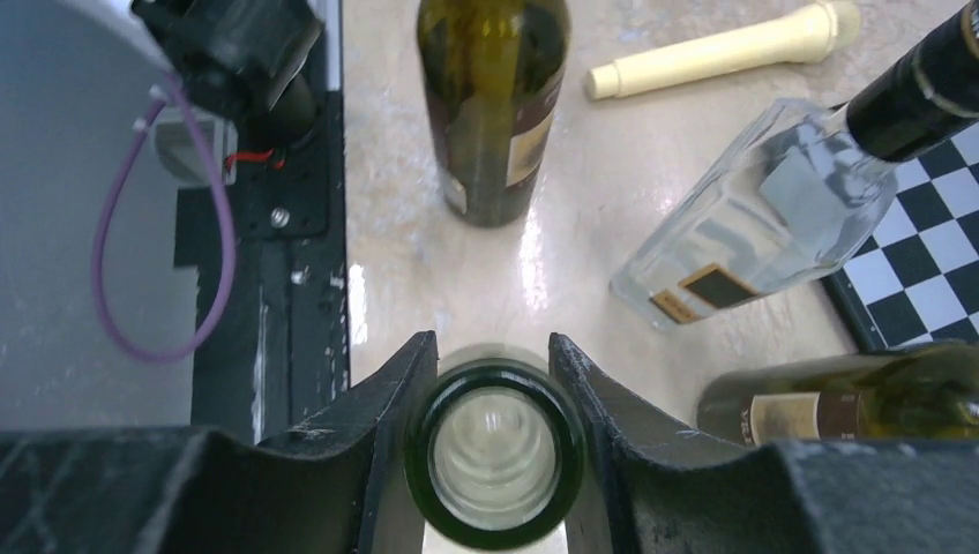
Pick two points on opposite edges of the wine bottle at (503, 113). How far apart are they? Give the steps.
Physical size ≈ 6.5 cm
Edge pixels: (428, 113), (552, 113)
Size in pixels = 552 - 428 = 124 px
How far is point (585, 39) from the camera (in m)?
0.449
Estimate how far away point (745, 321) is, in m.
0.391
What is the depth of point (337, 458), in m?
0.062
